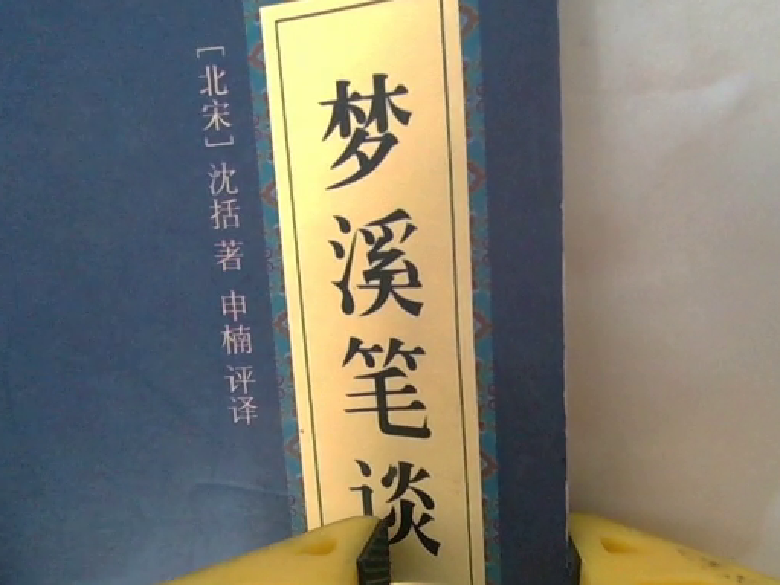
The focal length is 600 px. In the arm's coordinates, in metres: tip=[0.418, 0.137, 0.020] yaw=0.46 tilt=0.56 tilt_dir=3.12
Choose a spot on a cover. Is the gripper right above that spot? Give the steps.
Cover: pixel (408, 251)
Going straight down, the gripper lands at: (471, 545)
Error right in the image ≈ -0.008 m
Error up in the image ≈ 0.046 m
Image right, in the arm's axes = (cos(yaw), sin(yaw)) = (cos(0.46), sin(0.46)) = (0.896, 0.444)
Image up, in the arm's axes = (-sin(yaw), cos(yaw)) = (-0.444, 0.896)
Move = error right × image right + error up × image up = -0.008 × (0.896, 0.444) + 0.046 × (-0.444, 0.896) = (-0.028, 0.038) m
New position = tip + move = (0.418, 0.137) + (-0.028, 0.038) = (0.390, 0.175) m
Length of the move = √((-0.028)² + 0.038²) = 0.047 m
Lined up (within 0.02 m)? 0.047 ≥ 0.02, so no
